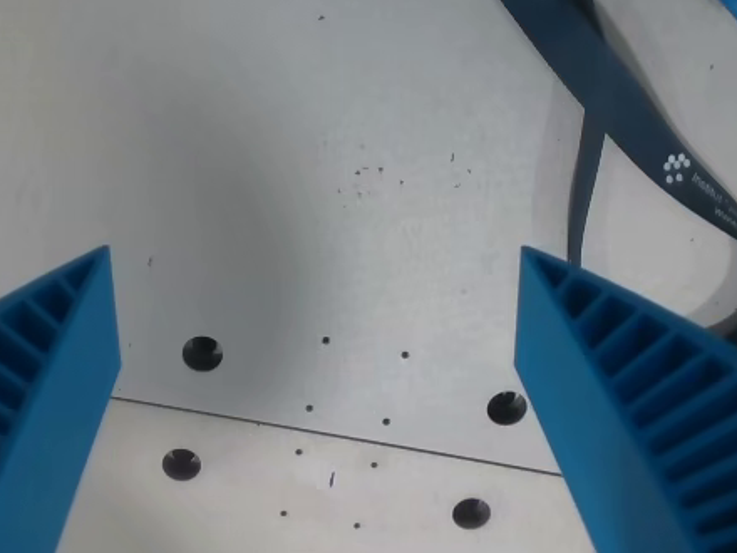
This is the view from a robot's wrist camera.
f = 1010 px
<question>Taking depth into account, what's the distance between point 86,74 and point 697,76?</question>
<answer>9.4 inches.</answer>
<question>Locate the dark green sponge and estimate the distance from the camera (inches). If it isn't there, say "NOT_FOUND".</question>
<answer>NOT_FOUND</answer>
<question>Camera distance of point 30,2?</question>
<answer>14.8 inches.</answer>
<question>Distance of the grey table at 116,47 from the lens? If it isn't there, say "NOT_FOUND".</question>
<answer>15.2 inches.</answer>
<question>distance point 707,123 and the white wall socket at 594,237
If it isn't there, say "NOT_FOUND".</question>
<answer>NOT_FOUND</answer>
<question>Can you tell how far the dark blue printed lanyard at 568,14 is from the camera? If it isn't there, say "NOT_FOUND".</question>
<answer>14.8 inches.</answer>
